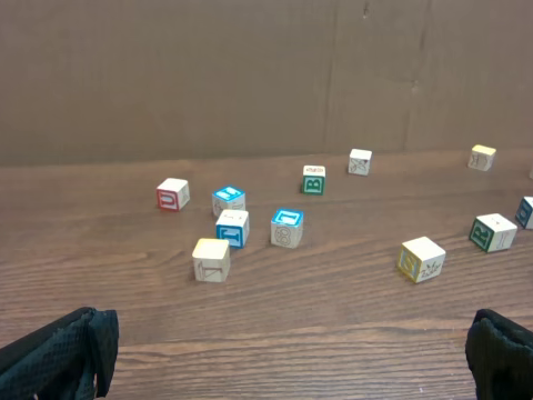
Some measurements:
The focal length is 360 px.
**To push the tree-printed cube at [492, 233] toward the gripper, which side of it should your hand go on, right or left, as seen from the camera?**
Right

**Does the tree-printed cube at [492, 233] lie within pixel columns 0 to width / 2?**
No

